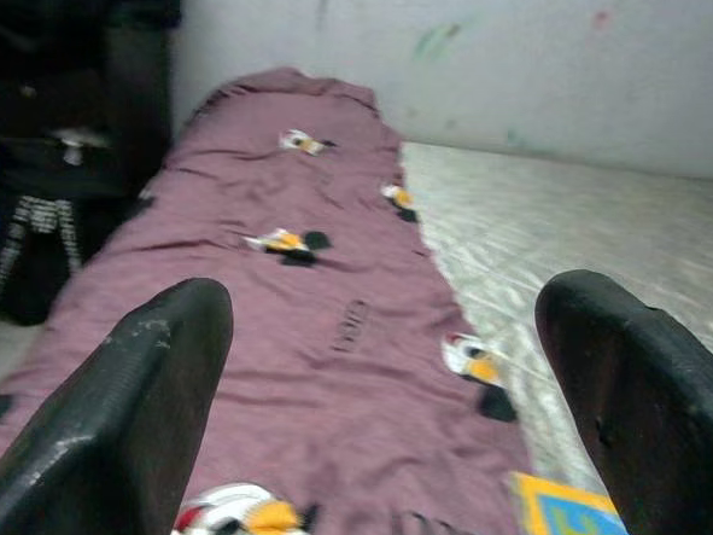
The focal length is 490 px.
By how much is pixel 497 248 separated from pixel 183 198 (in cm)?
54.3

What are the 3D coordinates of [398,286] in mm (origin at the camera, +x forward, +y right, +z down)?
(667, 57, 26)

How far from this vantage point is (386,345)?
21.83 inches

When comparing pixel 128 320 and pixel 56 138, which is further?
pixel 56 138

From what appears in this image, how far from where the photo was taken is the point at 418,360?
0.54 metres

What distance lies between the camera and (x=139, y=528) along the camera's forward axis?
6.5 cm

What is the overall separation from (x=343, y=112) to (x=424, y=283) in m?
0.68

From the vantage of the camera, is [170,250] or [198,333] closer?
[198,333]

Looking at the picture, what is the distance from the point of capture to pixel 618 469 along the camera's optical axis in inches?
2.92

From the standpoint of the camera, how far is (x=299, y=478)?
1.258 feet

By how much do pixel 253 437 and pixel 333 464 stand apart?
8.2 centimetres

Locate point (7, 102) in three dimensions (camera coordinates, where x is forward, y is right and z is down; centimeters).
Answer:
(94.9, -67.1, -31.8)

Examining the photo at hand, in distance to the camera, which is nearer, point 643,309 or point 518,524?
point 643,309

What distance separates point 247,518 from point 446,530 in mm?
140

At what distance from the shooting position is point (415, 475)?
1.202ft

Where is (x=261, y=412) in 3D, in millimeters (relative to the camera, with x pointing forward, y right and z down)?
(446, -87, 132)

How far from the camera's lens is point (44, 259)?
100.8 centimetres

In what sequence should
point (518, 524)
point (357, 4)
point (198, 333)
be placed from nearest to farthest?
point (198, 333), point (518, 524), point (357, 4)

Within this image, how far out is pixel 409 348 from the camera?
21.94 inches

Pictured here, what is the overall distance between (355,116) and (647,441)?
121.4 cm

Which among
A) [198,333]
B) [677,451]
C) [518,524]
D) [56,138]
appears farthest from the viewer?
[56,138]

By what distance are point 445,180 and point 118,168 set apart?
0.72 m

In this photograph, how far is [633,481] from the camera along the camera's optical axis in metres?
0.07
